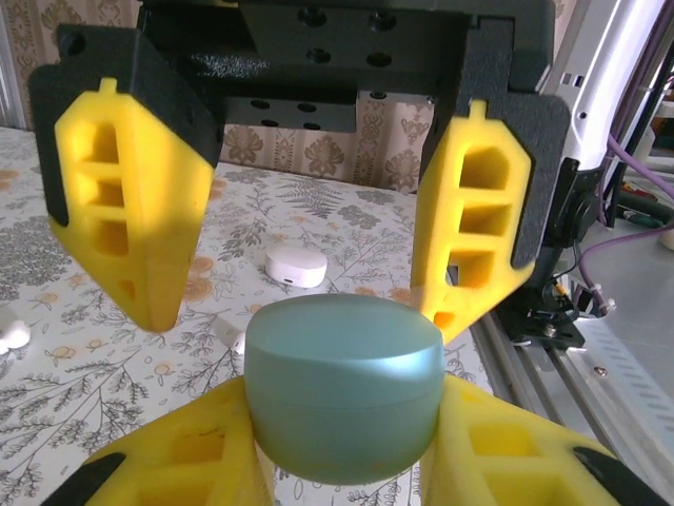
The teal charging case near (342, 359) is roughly 1.4 inches across.
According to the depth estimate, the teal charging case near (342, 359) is 2.5 inches from the camera.
